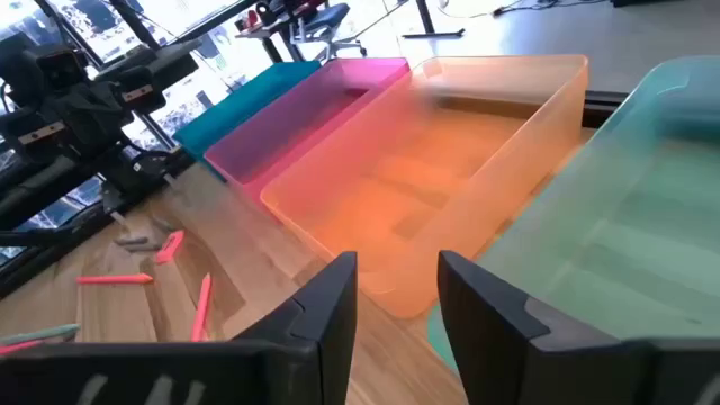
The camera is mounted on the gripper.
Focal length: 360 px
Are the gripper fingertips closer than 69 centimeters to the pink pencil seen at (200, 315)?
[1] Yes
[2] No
[1] Yes
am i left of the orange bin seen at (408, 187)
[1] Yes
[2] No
[1] Yes
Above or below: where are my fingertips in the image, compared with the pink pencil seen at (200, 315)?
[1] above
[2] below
[1] above
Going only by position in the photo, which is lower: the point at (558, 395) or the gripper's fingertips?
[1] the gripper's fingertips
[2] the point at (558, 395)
[2] the point at (558, 395)
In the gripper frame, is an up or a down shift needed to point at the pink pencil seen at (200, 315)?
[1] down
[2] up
[1] down
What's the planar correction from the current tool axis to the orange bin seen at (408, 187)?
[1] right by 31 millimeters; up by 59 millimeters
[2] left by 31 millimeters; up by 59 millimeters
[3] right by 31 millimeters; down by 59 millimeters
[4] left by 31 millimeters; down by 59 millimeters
[3] right by 31 millimeters; down by 59 millimeters
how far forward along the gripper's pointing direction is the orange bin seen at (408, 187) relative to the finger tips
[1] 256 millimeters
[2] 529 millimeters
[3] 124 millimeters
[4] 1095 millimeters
[1] 256 millimeters
